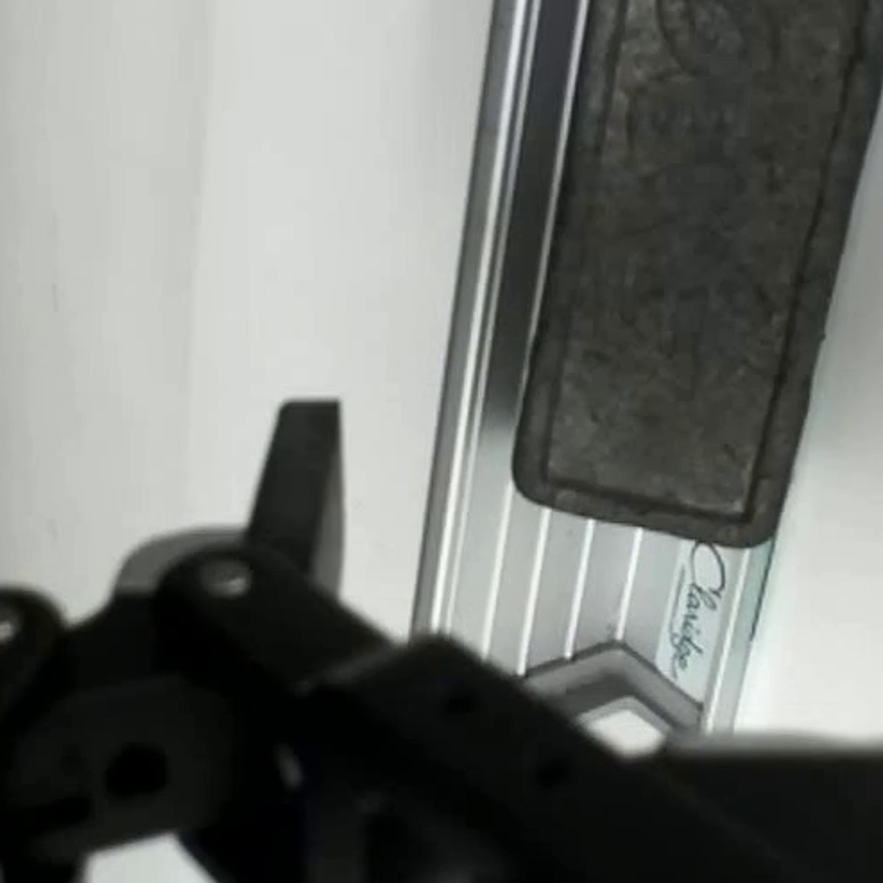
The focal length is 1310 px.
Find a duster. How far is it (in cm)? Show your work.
Location: (724, 154)
Opposite edges: (564, 146), (853, 196)
Span in pixels = sqrt((853 - 564)^2 + (196 - 146)^2) = 293 px
Real span ≈ 4.8 cm
Depth = focal length * real span / span in pixels = 1310 * 4.8 / 293 = 21.5 cm
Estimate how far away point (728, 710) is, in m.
0.276
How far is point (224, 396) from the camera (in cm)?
48.7
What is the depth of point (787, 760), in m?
0.095
